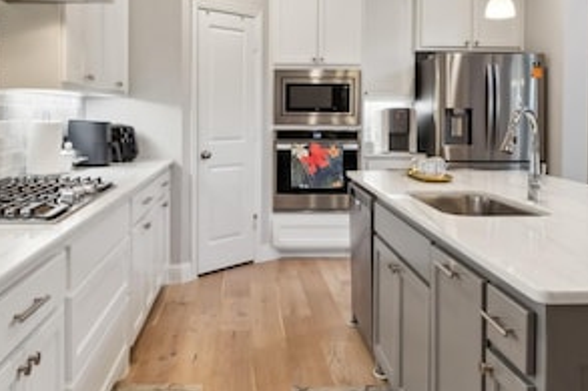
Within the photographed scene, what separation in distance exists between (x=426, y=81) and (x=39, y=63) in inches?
131

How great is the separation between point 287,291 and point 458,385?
2342 mm

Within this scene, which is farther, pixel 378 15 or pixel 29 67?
pixel 378 15

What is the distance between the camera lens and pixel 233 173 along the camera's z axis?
4373 mm

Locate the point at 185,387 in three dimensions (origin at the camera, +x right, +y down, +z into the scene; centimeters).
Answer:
(-50, 85, 258)

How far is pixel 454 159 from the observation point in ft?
15.4

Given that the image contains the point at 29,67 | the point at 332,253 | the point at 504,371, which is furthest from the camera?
the point at 332,253

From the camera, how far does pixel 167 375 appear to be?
8.82ft

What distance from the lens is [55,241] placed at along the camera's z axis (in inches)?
58.7

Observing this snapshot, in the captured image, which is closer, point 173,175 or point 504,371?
point 504,371

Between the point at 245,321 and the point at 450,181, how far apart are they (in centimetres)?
147

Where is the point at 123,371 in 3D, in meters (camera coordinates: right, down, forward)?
(-0.80, 0.80, 2.61)

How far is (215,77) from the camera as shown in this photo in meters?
4.13

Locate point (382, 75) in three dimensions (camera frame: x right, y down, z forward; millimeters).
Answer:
(798, -1127, 4920)

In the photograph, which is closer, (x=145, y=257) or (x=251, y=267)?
(x=145, y=257)

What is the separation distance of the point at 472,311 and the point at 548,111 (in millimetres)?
3683

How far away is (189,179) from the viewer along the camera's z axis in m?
4.05

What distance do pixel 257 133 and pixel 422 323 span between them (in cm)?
281

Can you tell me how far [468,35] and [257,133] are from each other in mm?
2135

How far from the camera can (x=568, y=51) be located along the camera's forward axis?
14.3 feet

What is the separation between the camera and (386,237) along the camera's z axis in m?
2.41

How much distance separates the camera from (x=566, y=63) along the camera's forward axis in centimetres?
435

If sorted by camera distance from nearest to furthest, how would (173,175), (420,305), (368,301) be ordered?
(420,305), (368,301), (173,175)
